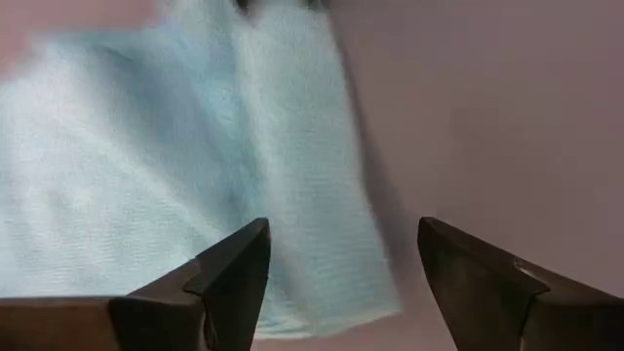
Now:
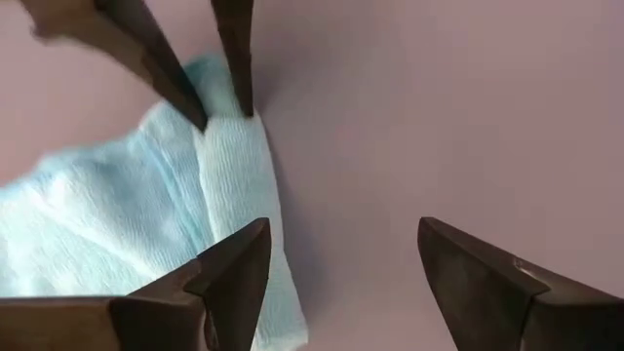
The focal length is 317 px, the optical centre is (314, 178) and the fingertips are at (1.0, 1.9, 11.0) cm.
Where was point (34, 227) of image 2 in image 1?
[40, 128]
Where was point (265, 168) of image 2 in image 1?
[332, 77]
